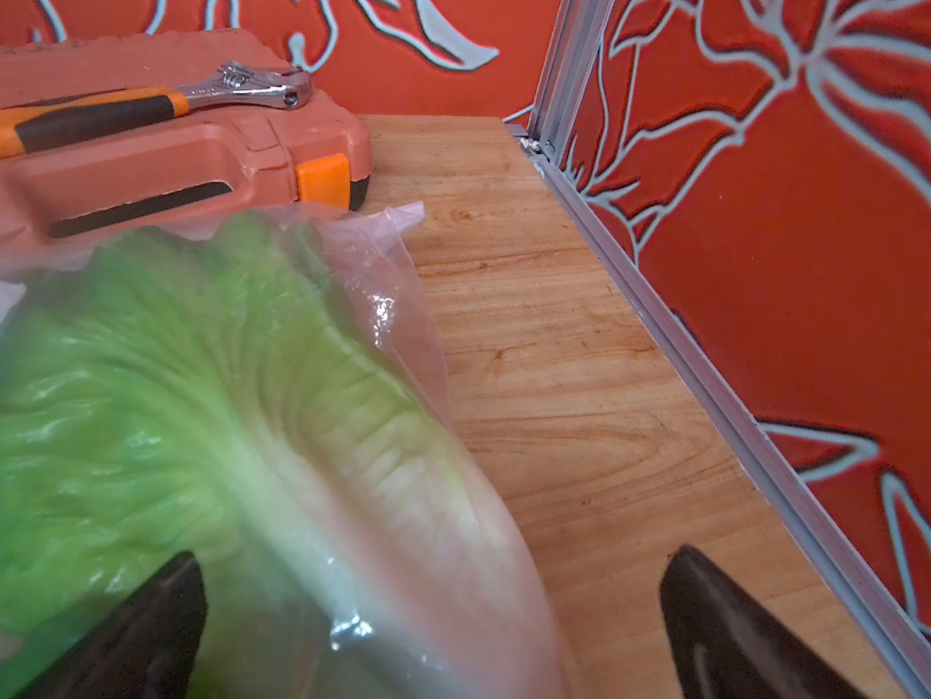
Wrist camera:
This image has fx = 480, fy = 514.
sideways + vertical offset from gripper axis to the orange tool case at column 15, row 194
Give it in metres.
left by 0.199, then up by 0.031
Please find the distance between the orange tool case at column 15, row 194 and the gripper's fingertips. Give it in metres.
0.254
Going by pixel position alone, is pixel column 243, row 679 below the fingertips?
yes
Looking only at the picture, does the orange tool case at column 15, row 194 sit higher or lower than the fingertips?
higher
